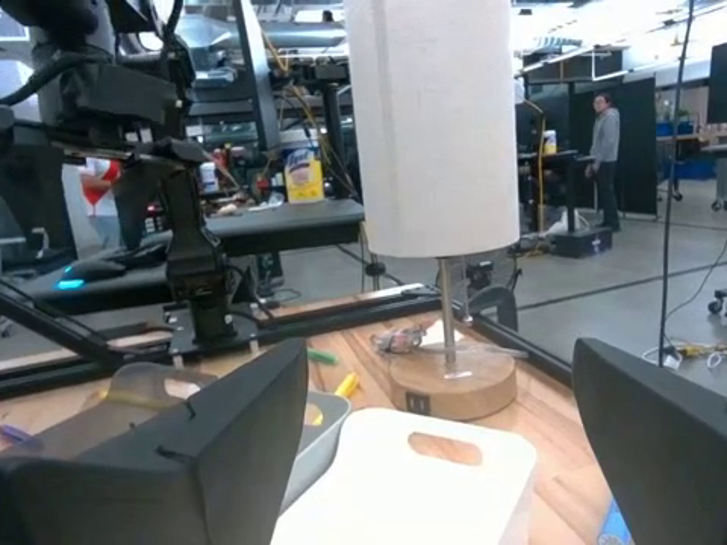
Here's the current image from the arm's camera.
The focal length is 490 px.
Query: Who is nearer to the camera, the point at 688,177 or the point at 174,355?
Result: The point at 174,355
Query: What's the depth to the point at 138,221?
Result: 17.8 inches
Query: How far is the point at 564,406 away from the point at 135,374?
Result: 21.1 inches
Query: Tell me the distance between the camera and the point at 135,374.
Result: 26.2 inches
Query: From the camera, how far is the point at 171,143?
Result: 17.9 inches
Query: Next, the distance between the point at 518,403 and the point at 174,355.
Result: 19.1 inches
